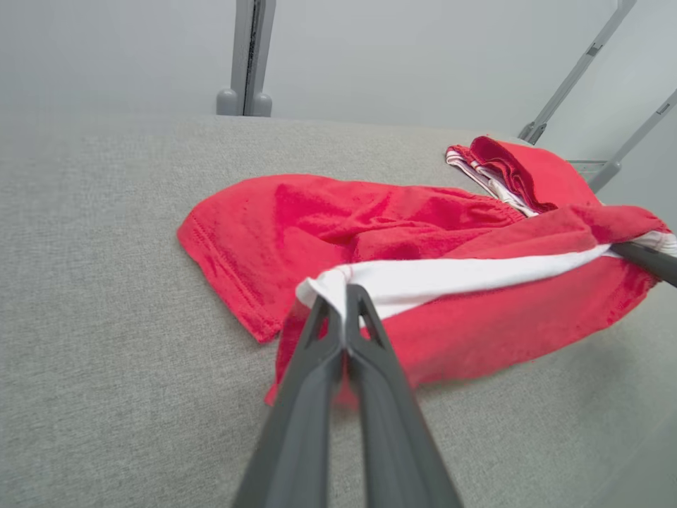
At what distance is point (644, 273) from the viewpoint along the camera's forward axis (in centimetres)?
25.2

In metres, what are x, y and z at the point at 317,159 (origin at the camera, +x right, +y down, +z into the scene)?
(-0.023, -0.103, 0.381)

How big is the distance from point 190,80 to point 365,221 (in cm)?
56.9

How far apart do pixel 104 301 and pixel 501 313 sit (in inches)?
9.14

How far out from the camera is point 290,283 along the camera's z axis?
0.234m

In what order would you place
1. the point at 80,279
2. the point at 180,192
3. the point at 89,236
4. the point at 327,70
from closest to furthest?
the point at 80,279
the point at 89,236
the point at 180,192
the point at 327,70

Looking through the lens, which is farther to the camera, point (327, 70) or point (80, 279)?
point (327, 70)

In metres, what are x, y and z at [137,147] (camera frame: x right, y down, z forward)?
(-0.182, -0.097, 0.320)

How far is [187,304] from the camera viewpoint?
0.225 meters

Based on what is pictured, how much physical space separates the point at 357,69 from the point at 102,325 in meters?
0.762

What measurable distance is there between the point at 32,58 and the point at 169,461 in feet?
2.241

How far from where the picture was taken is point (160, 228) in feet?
0.850

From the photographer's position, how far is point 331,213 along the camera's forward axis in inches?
11.48

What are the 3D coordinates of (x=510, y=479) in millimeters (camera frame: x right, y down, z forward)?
(120, 158, 226)

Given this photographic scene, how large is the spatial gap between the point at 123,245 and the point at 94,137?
14.1 centimetres

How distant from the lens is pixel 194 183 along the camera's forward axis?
30.2 cm

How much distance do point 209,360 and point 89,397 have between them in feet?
0.201

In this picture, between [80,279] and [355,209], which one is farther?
[355,209]

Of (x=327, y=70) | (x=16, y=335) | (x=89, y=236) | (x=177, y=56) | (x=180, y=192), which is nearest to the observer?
(x=16, y=335)

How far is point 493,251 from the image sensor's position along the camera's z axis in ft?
0.615

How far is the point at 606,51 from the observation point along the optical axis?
1061mm

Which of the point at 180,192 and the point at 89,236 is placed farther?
the point at 180,192

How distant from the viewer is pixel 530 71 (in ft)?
3.306
